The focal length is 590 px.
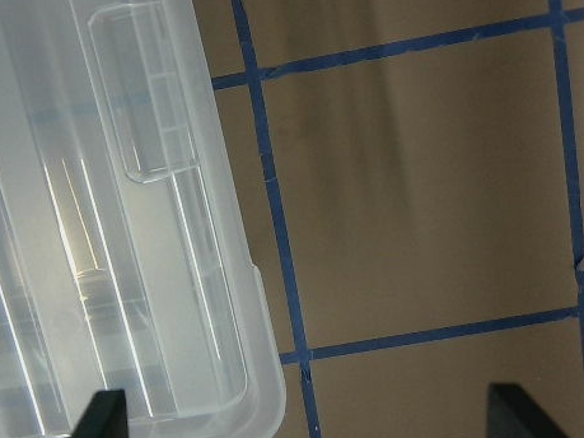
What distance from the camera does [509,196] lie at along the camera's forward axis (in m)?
0.48

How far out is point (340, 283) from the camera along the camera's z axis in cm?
49.9

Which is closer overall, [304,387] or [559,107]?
[559,107]

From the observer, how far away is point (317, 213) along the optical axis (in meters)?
0.48

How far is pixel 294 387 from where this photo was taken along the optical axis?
520 millimetres

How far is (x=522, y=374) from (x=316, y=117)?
28.3 centimetres

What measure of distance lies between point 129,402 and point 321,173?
239 mm

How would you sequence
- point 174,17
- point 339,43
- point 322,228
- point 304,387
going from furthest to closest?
point 304,387 → point 322,228 → point 339,43 → point 174,17

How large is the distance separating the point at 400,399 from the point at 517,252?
160 millimetres

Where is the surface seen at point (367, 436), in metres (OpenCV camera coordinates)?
(0.065, 0.190, 0.531)

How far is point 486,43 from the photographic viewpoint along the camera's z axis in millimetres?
457

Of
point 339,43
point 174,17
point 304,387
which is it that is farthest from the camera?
point 304,387

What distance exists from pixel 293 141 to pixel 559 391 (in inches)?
12.38

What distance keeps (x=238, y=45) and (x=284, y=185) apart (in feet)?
0.38

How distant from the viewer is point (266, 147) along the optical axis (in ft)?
1.55

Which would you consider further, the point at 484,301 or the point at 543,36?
the point at 484,301

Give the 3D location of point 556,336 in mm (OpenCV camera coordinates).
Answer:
(223, 99, 513)

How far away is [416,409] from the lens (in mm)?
526

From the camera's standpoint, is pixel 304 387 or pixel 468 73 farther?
pixel 304 387

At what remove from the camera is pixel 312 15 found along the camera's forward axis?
449 mm

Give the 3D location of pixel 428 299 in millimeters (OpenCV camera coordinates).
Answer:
(114, 67, 503)

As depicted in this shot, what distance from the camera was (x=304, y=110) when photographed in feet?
1.53

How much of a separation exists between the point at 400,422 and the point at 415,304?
108mm
